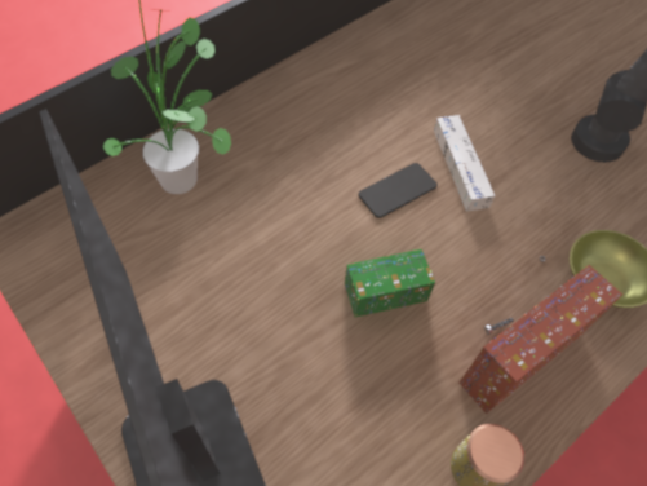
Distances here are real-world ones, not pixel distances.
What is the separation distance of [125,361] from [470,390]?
24.01 inches

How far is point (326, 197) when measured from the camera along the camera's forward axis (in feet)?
3.755

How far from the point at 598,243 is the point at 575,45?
547 millimetres

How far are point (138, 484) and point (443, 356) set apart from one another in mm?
502

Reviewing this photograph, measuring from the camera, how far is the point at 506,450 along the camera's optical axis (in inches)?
31.89

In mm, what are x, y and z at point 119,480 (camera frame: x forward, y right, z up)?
(870, -296, -343)

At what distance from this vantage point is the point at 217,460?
88.1cm

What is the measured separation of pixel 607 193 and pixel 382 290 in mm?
518

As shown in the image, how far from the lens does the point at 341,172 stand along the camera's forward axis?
1176 mm

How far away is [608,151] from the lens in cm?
118.3

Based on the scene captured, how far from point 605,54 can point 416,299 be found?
0.787m

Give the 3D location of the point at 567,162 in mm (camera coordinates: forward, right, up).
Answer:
(1210, 479, 159)

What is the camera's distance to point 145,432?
0.453 m

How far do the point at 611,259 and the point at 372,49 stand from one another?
66.8 cm

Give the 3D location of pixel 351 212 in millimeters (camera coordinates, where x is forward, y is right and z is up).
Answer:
(1128, 52, 57)

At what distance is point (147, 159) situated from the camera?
1063 millimetres

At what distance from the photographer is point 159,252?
1.068 m

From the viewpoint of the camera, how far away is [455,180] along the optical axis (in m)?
1.168
